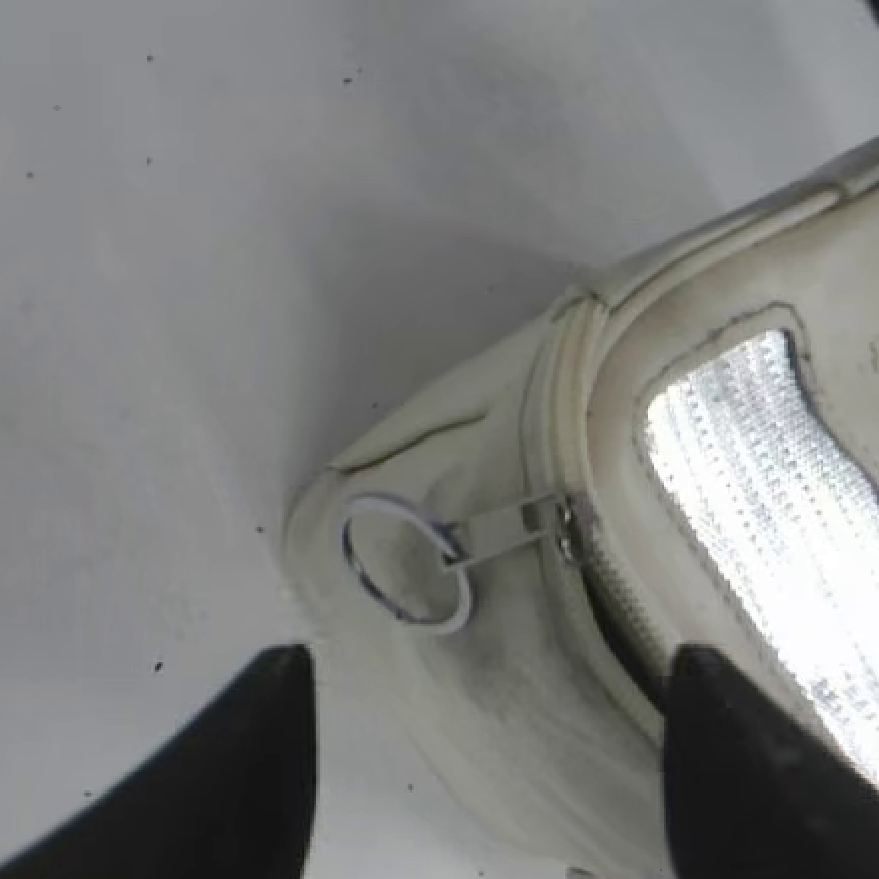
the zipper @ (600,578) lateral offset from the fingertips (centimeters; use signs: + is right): +1.7
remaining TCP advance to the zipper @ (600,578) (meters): 0.034
